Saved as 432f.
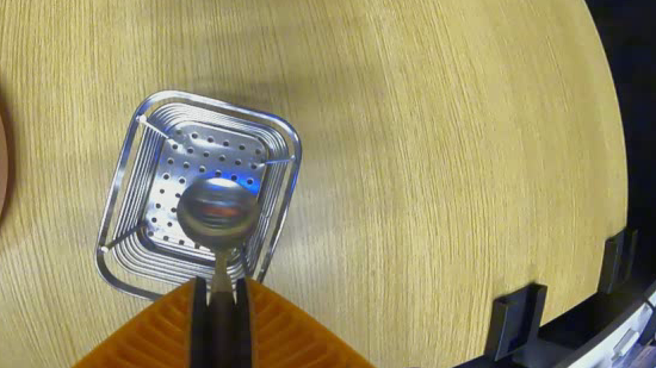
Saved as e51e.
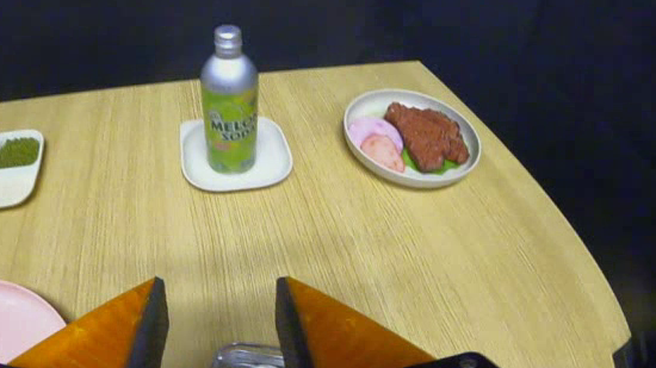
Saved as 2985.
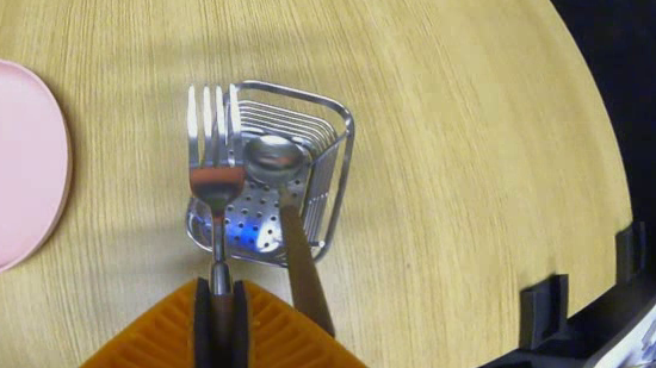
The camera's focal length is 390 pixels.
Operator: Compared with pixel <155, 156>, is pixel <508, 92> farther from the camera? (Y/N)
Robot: Y
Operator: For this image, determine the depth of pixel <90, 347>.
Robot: roughly 24.0 cm
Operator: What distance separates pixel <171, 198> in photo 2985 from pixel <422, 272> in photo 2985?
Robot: roughly 21.5 cm
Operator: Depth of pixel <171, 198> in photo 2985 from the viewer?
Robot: roughly 27.9 cm
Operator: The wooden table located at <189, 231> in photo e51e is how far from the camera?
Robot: roughly 40.2 cm
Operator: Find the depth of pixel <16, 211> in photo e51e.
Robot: roughly 36.5 cm
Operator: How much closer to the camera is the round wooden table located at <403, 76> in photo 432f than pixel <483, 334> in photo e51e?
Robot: 6.8 cm
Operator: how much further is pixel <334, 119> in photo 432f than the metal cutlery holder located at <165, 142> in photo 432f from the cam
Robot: roughly 3.7 cm
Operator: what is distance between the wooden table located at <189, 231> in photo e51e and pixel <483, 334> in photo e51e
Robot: roughly 34.1 cm
